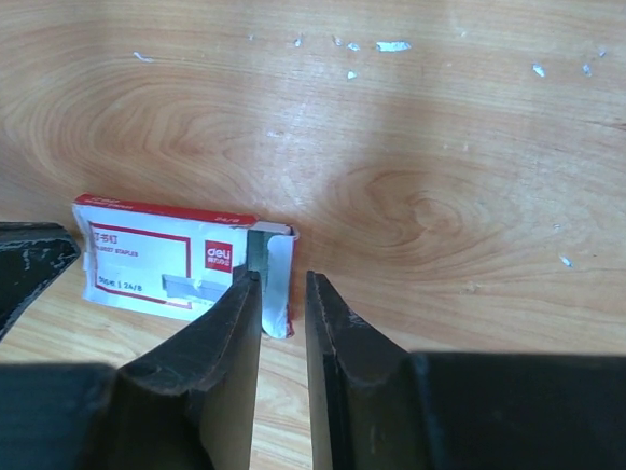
1. What's the camera depth reading for the spot at pixel (331, 375) (centimeters)?
7.3
2. Compute the depth of the spot at pixel (181, 58) in camera coordinates. (Unit: centimeters)
14.3
3. How far is the spot at pixel (174, 3) from where the picture was taken (centimeters)?
13.8
4. How far away from the viewer does the spot at pixel (15, 12) sit (centimeters)?
15.0
5. I'm trying to tell which is farther from the camera, the spot at pixel (212, 137) or the spot at pixel (366, 22).
spot at pixel (212, 137)
